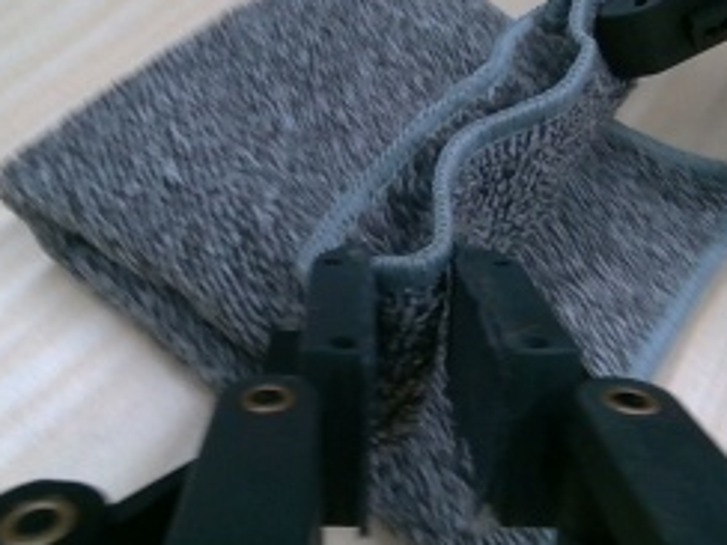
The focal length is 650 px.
From the hem at (439,180) to point (19,370) it is 0.102 meters.
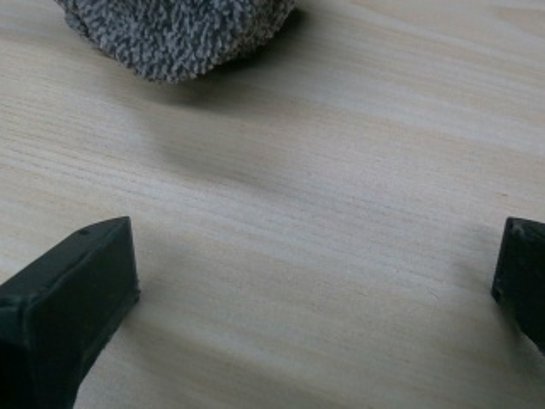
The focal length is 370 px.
From point (304,328) to point (377,379) it is 0.022 meters.
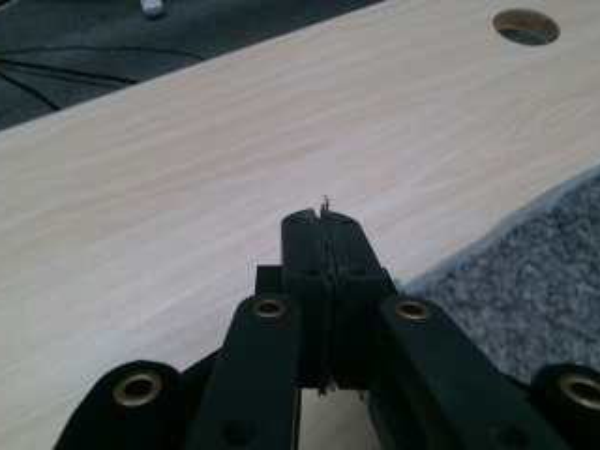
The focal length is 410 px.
From the cloth at (582,272) to point (359,359) it is 0.192 meters.
